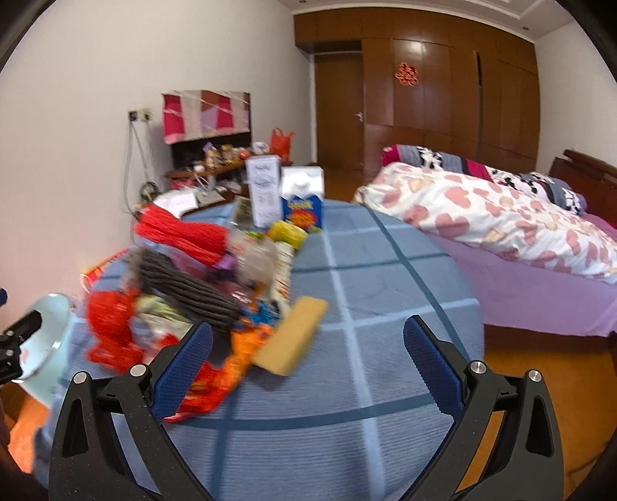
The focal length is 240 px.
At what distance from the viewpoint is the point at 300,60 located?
9.269ft

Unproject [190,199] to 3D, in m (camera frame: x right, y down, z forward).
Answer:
(-0.600, -0.281, 1.121)

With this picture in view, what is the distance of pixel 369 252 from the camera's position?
35.3 cm

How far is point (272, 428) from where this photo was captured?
13.9 cm

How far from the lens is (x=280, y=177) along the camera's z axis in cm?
40.7

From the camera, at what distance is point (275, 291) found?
263 mm

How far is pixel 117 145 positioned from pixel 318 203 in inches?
57.28

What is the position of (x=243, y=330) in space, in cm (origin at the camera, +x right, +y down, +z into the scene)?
(-5.4, 6.7, 19.5)

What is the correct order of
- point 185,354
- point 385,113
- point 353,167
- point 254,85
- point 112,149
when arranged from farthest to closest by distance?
point 353,167
point 385,113
point 254,85
point 112,149
point 185,354

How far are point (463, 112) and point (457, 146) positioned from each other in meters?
0.511

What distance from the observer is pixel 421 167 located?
1414mm

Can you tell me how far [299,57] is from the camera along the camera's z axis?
2781 mm

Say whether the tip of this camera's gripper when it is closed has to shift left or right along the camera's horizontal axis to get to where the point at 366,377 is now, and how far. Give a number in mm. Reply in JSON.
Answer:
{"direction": "right", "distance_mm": 51}

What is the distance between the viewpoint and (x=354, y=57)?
9.205 ft

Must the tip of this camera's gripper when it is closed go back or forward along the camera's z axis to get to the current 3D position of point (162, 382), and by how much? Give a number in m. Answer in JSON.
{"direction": "back", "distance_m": 0.070}

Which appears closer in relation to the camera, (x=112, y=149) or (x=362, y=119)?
(x=112, y=149)

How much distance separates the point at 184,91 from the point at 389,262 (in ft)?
5.427

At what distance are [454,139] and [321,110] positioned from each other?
2222 mm

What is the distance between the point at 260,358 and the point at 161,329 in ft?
0.286

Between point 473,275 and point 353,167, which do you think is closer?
point 473,275

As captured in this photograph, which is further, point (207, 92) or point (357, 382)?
point (207, 92)

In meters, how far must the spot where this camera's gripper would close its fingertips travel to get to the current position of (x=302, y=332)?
0.075

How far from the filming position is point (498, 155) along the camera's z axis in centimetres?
223.2

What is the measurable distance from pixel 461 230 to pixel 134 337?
0.826 m

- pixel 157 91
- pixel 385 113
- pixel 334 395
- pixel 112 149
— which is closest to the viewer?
pixel 334 395

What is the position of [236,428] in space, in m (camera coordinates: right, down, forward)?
(-0.051, 0.131, 0.137)

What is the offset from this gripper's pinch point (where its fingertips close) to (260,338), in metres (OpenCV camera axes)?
(-0.040, 0.037, 0.065)
